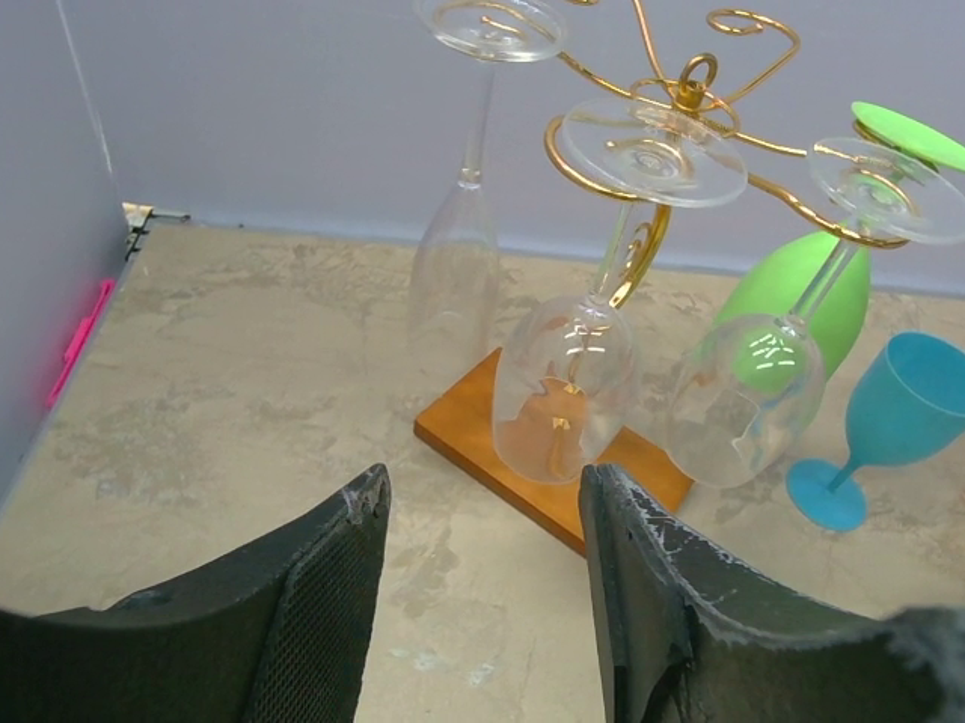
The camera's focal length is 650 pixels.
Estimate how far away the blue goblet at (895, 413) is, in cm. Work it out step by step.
Actual size ≈ 18.4 cm
Edge pixels: (795, 502), (964, 353)
Size in pixels = √((964 − 795)² + (502 − 353)²) = 225 px
Distance from the camera = focal length × actual size / size in pixels = 650 × 18.4 / 225 = 53.2 cm
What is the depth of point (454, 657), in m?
0.429
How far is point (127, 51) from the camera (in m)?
0.571
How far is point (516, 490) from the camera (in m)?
0.505
